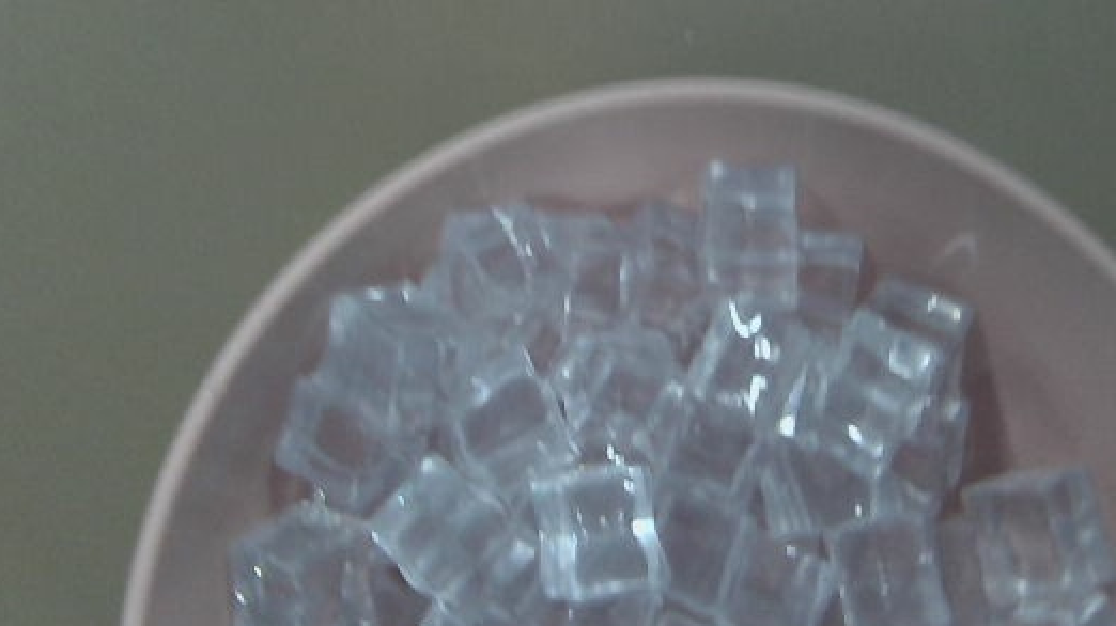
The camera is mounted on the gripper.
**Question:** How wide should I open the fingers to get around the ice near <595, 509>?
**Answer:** 2.4cm wide.

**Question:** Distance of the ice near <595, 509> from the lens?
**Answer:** 20.6cm.

